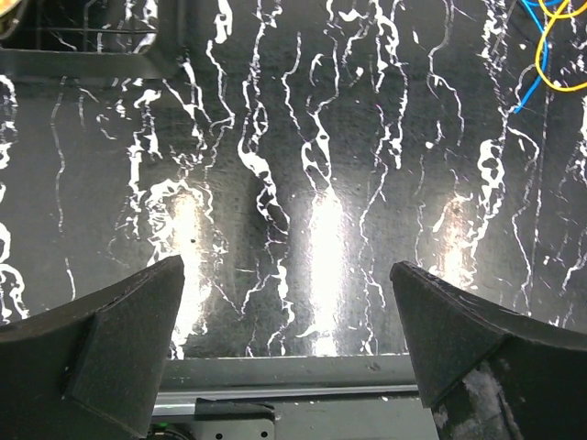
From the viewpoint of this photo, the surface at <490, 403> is 8.1 centimetres away.
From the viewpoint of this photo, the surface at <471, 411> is 8.8 centimetres away.
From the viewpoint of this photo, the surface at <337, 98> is 31.1 centimetres away.
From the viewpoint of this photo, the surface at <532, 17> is 32.2 centimetres away.
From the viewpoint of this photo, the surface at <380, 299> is 33.0 centimetres away.
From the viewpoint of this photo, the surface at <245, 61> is 30.2 centimetres away.
